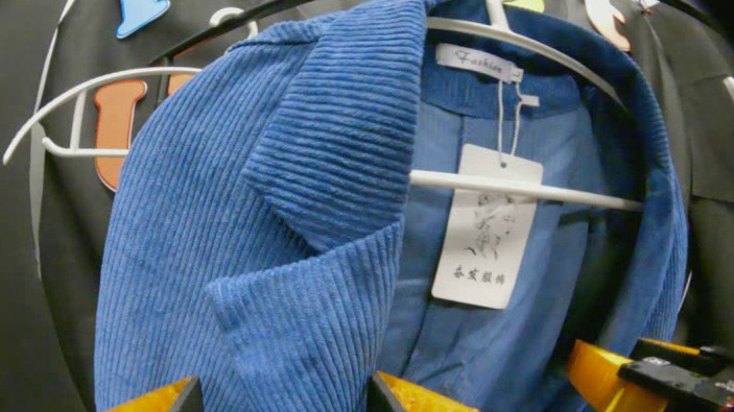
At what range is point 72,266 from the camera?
55.4 cm

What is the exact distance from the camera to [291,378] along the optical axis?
0.320 ft

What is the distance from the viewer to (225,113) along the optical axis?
0.401ft

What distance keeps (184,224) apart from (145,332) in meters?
0.058

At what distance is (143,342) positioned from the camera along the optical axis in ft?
0.357

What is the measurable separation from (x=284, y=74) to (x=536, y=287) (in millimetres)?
181

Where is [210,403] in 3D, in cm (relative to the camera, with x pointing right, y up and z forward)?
(-6.4, -9.9, 11.0)

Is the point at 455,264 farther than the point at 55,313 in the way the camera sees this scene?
No

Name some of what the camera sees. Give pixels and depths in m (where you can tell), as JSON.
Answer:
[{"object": "paper tag", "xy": [489, 227], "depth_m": 0.164}, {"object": "white hanger", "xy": [533, 48]}]

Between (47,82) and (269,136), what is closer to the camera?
(269,136)

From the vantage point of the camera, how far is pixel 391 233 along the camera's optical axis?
109mm

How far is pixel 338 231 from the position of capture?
0.361 feet

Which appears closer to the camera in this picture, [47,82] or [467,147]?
[467,147]

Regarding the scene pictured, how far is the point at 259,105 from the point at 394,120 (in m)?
0.055

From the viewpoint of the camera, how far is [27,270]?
17.36 inches

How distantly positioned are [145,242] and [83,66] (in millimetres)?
817

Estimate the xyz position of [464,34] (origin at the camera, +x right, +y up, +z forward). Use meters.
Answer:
(0.058, 0.104, 0.153)

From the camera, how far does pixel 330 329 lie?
0.332ft
